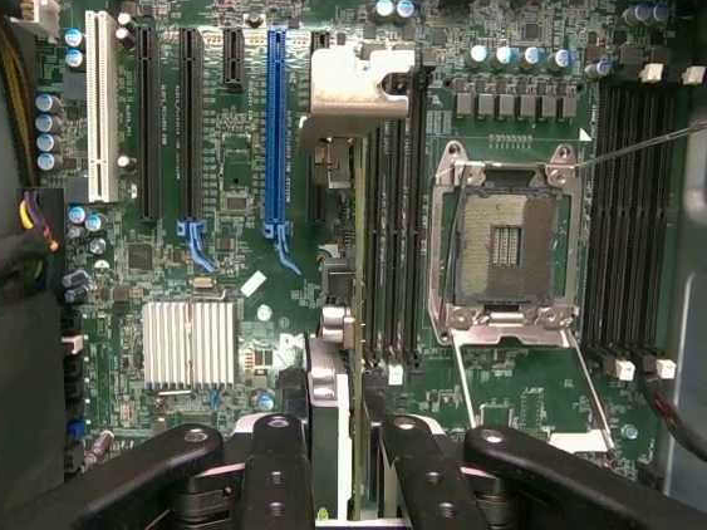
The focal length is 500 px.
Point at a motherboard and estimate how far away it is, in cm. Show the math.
Location: (437, 227)
Edges: (65, 196), (678, 204)
Size in pixels = √((678 - 65)² + (204 - 196)²) = 613 px
True size ≈ 30.7 cm
Distance from the camera = focal length × true size / size in pixels = 500 × 30.7 / 613 = 25.0 cm
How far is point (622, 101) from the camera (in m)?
0.24
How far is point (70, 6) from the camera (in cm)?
23.2
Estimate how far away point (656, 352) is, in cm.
24.6
